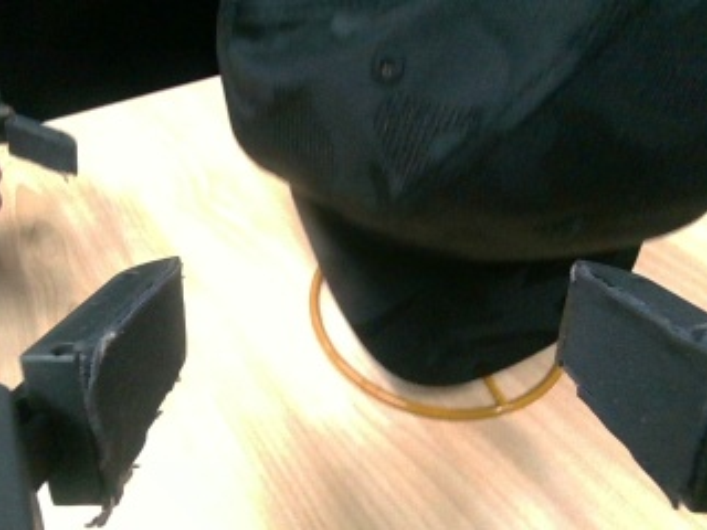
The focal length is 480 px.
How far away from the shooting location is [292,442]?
9.42 inches

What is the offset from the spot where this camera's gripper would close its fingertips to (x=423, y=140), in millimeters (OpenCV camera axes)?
(17, -40, 17)

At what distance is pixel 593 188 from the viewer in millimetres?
133

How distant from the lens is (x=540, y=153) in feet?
0.407

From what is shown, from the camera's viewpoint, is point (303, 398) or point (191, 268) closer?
point (303, 398)

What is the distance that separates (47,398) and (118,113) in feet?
1.574

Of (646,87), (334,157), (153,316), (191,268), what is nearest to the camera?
(153,316)

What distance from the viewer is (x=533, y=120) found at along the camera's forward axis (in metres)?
0.119

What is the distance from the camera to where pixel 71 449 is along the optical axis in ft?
0.209

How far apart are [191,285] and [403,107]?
224 millimetres

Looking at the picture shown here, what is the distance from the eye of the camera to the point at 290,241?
343mm

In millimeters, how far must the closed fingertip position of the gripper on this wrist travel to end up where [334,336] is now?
177

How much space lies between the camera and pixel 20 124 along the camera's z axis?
26.1cm

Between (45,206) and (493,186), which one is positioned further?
(45,206)

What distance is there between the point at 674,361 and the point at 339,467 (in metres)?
0.190

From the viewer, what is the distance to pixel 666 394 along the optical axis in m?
0.073

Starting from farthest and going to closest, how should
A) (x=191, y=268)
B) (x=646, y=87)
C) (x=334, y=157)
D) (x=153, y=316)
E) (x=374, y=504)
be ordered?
(x=191, y=268) → (x=374, y=504) → (x=334, y=157) → (x=646, y=87) → (x=153, y=316)

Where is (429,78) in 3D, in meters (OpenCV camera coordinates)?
(0.019, -0.048, 0.124)

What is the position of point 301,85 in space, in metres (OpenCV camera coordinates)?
(-0.016, -0.054, 0.144)

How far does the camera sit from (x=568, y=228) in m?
0.145

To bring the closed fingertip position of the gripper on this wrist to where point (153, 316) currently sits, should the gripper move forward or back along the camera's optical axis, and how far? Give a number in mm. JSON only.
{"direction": "back", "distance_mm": 34}

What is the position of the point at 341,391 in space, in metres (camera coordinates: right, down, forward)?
(-0.007, 0.069, 0.261)

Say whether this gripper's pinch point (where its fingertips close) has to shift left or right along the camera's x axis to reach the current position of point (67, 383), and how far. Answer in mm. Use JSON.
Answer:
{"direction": "left", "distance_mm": 39}

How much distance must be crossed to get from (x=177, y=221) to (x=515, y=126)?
29.0 centimetres

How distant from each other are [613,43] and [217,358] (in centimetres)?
23.4
